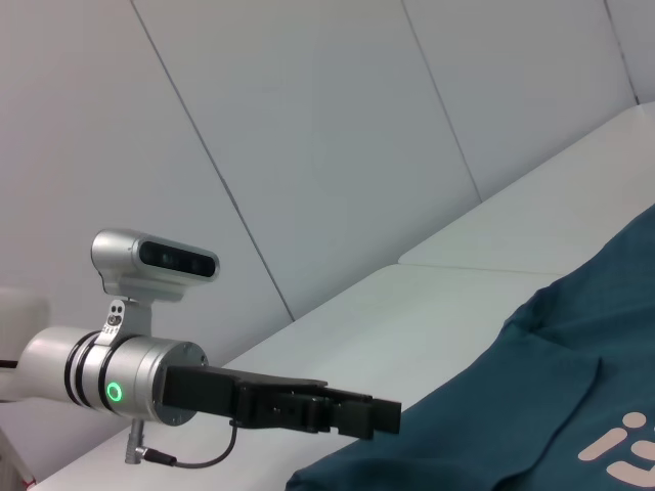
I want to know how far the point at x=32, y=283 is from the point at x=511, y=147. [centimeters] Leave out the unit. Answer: 79
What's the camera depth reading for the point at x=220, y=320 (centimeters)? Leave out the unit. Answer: 93
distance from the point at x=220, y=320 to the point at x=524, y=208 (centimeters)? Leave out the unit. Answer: 48
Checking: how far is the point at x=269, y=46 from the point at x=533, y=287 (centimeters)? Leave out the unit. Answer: 52
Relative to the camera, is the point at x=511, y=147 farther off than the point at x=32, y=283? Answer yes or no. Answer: yes
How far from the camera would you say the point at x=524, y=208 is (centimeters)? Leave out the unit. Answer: 92
